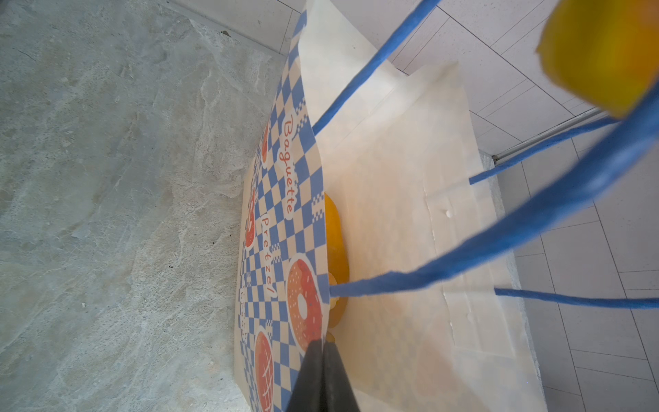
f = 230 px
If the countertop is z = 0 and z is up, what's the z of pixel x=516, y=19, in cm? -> around 24.2 cm
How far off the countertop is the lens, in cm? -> around 36.2 cm
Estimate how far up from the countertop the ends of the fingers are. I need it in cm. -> around 26.7 cm
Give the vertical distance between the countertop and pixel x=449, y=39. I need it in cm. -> around 15.5 cm
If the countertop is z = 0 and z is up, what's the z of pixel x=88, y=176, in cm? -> around 0.0 cm
